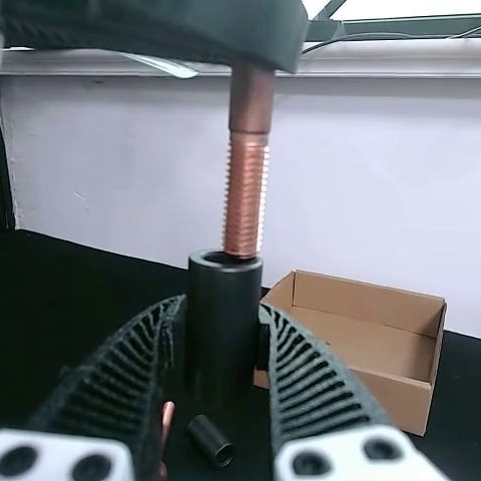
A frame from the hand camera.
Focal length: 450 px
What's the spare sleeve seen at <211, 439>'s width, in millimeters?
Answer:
17mm
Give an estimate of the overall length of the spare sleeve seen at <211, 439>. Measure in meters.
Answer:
0.037m
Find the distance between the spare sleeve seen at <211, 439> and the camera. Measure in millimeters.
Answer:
300mm
